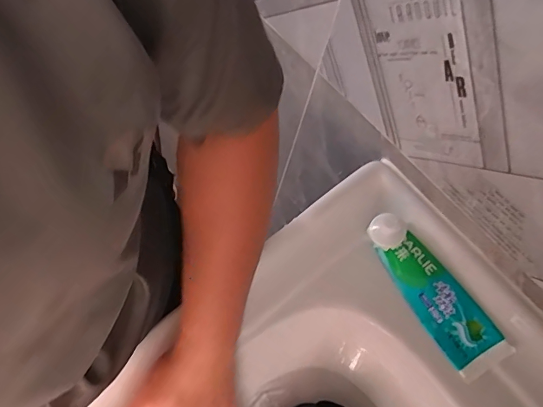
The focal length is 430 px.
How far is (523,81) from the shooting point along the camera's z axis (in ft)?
1.047

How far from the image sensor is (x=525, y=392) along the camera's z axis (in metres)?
0.434

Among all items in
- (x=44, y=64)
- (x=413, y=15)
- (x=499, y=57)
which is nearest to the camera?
(x=44, y=64)

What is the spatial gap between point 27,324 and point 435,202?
15.79 inches

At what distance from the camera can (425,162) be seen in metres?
0.448

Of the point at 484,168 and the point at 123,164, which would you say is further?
the point at 484,168

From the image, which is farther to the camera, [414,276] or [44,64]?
[414,276]

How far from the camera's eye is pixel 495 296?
0.446 metres

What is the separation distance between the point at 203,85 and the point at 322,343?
31.9 cm

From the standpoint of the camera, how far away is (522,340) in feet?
1.438

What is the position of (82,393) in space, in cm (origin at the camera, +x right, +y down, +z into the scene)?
(-14.1, 14.1, 30.8)

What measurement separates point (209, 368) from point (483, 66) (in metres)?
0.323

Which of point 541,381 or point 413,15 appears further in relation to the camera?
point 541,381

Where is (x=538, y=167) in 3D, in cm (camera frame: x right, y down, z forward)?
(20.6, -2.8, 35.1)

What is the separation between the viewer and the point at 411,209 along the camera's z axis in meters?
0.475

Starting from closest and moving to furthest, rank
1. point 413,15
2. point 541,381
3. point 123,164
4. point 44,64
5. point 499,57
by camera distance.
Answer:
point 44,64 < point 123,164 < point 499,57 < point 413,15 < point 541,381

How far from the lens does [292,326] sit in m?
0.460

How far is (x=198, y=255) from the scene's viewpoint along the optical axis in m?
0.347

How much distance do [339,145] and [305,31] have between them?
5.71 inches

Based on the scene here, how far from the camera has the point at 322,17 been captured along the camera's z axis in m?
0.442

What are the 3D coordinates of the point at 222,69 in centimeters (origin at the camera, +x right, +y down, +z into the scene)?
(-3.0, -8.0, 25.6)

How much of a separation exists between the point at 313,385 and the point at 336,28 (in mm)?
379

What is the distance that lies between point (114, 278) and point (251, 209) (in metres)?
0.135
